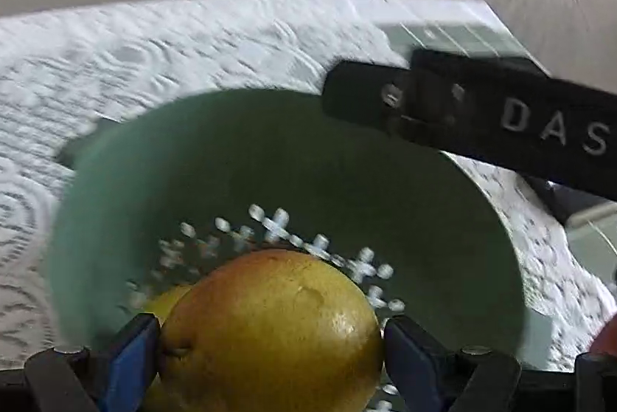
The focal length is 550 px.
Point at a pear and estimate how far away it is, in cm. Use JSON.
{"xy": [272, 355], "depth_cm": 12.3}
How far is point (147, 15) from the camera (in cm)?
47.6
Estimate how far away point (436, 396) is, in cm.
10.4
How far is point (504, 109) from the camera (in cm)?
10.2
